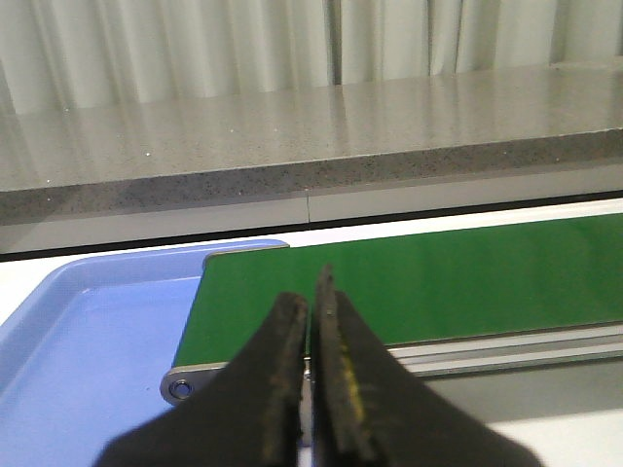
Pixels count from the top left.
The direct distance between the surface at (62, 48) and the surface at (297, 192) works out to 802 millimetres.
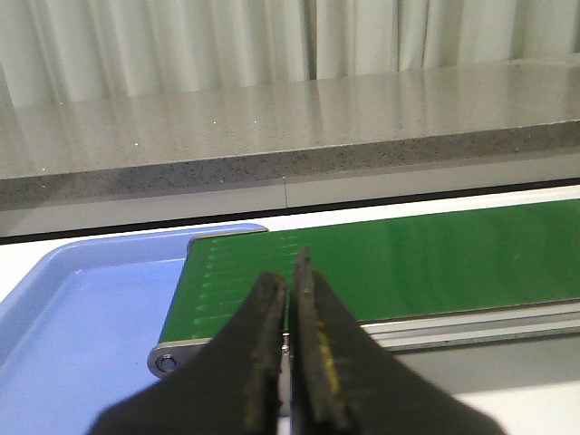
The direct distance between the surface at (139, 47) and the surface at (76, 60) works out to 159 millimetres.
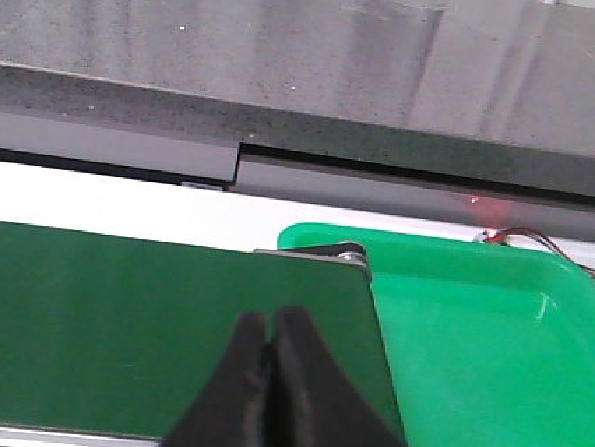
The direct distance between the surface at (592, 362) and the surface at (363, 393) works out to 246 millimetres.
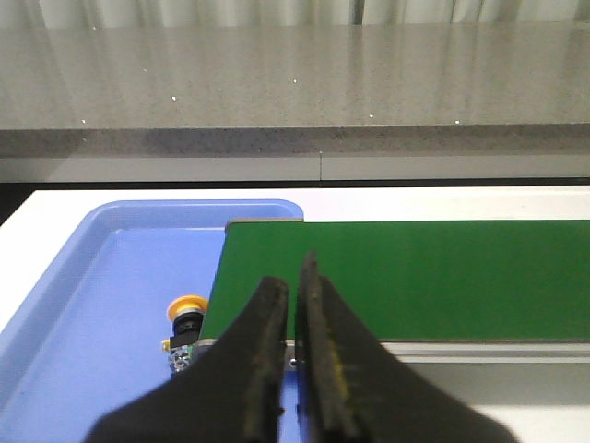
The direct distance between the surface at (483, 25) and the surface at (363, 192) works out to 664 millimetres.
